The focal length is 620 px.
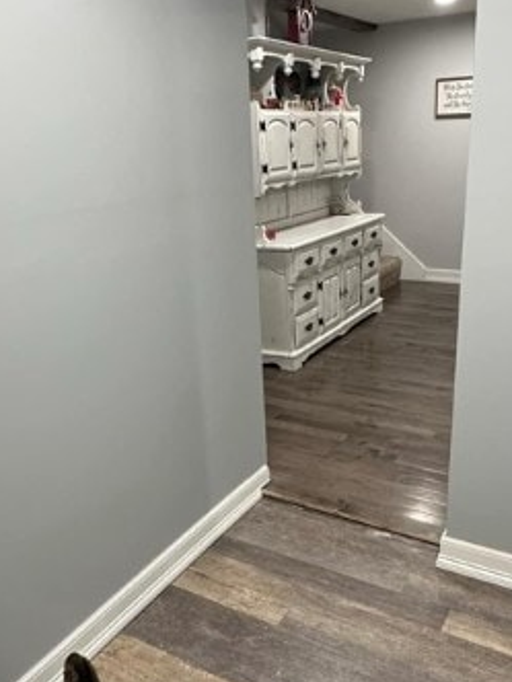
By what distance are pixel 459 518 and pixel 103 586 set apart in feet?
3.78

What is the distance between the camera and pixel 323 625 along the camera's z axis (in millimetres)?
1869

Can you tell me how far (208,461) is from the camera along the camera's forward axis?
88.6 inches

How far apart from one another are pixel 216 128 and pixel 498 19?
2.94ft

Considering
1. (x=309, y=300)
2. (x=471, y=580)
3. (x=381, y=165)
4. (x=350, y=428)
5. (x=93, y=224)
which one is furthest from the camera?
(x=381, y=165)

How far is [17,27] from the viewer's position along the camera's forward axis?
4.60ft

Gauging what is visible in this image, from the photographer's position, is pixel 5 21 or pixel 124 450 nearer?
pixel 5 21

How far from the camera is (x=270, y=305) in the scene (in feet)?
12.8

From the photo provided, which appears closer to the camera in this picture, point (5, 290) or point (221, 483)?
point (5, 290)

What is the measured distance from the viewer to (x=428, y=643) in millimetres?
1786

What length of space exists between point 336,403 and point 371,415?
9.6 inches

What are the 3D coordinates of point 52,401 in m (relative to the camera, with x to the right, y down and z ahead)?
(-0.52, 0.16, 1.61)

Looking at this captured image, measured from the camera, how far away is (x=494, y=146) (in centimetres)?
172

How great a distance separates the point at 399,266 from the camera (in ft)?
19.8

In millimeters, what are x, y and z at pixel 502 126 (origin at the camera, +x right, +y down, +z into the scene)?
(678, -587, 1690)

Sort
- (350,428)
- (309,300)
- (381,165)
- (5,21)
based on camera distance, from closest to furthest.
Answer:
1. (5,21)
2. (350,428)
3. (309,300)
4. (381,165)

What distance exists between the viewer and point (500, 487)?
77.1 inches

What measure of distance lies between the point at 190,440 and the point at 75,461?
0.52m

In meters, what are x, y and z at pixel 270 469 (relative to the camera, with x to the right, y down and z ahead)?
(0.07, 0.57, 2.76)

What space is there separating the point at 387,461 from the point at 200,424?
102 centimetres

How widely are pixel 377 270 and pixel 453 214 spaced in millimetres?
1321

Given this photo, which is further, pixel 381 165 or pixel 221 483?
pixel 381 165

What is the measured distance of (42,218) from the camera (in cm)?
151
